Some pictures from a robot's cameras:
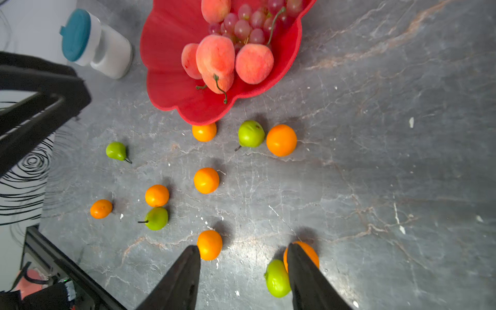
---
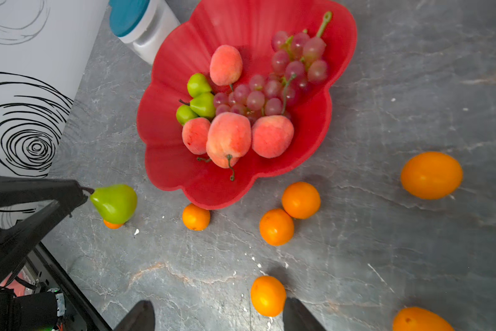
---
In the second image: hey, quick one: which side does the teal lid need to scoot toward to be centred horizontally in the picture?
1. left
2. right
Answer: 2. right
